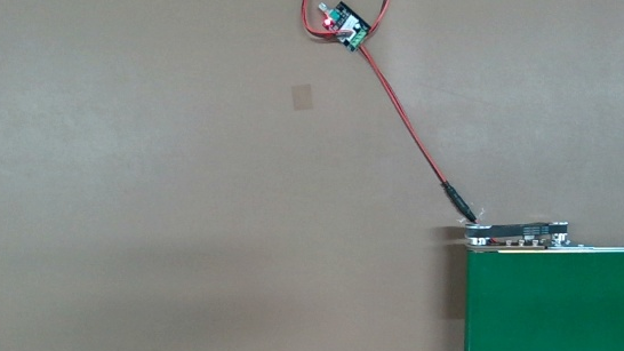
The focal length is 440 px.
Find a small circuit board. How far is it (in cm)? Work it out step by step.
Location: (353, 30)
Edges: (321, 4), (362, 40)
Apparent size = √((362 − 321)² + (40 − 4)²) = 55 px
Actual size ≈ 6.7 cm
Distance from the camera = focal length × actual size ÷ apparent size = 440 × 6.7 ÷ 55 = 53.6 cm
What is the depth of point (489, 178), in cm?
53.7
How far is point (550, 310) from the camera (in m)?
0.481
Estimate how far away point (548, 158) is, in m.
0.531
